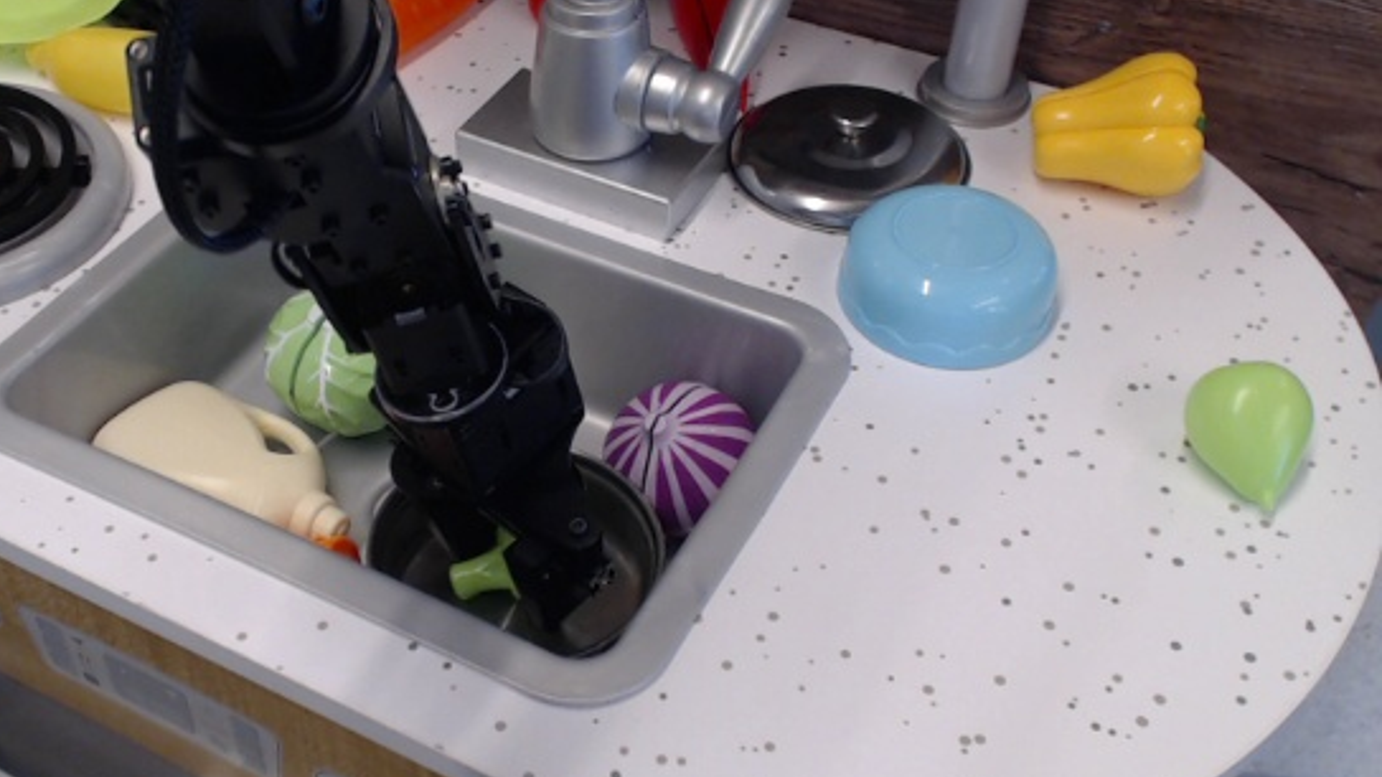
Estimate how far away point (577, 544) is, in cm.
45.2
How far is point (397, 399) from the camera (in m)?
0.44
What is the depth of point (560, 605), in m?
0.51
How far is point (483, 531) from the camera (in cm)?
54.0
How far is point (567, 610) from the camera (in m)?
0.51
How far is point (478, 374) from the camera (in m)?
0.44
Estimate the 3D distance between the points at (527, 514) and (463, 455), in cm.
2.7
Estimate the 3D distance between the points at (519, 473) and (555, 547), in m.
0.03
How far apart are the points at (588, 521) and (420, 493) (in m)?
0.07
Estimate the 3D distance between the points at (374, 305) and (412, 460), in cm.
9.7
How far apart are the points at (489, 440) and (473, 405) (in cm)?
2.4
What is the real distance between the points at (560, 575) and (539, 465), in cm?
3.5
